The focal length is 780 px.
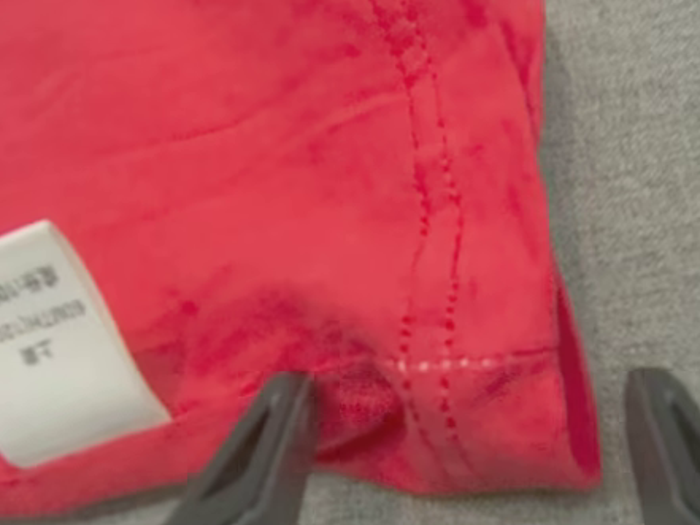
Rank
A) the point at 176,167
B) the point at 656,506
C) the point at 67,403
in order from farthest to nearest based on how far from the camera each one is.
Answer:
1. the point at 176,167
2. the point at 67,403
3. the point at 656,506

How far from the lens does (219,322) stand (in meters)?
0.123

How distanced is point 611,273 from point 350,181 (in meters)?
0.044

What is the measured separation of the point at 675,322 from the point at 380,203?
4.6 centimetres

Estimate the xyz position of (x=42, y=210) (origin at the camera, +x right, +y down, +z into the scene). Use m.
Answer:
(-0.057, -0.009, 0.154)

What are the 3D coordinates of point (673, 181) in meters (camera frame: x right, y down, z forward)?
(0.047, -0.012, 0.109)

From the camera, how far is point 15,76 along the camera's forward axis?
0.586ft

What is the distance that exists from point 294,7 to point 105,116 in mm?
43

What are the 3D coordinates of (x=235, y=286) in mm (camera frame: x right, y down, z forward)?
(-17, 4, 124)

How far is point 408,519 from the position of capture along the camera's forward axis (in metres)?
0.100

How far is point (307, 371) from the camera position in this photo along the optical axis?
0.343ft

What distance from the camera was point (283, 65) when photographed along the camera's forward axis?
0.150 meters

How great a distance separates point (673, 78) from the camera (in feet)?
0.387

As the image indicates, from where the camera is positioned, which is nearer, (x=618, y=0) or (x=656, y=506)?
(x=656, y=506)

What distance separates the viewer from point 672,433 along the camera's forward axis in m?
0.083

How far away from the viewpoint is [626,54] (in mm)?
124

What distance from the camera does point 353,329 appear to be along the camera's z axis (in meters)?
0.108

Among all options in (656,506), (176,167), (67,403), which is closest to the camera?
(656,506)

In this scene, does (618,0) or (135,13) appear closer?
(618,0)

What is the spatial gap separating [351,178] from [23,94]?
0.283 feet

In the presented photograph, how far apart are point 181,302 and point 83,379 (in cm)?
2.4

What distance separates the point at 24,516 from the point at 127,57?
0.302ft

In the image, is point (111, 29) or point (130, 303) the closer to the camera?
point (130, 303)
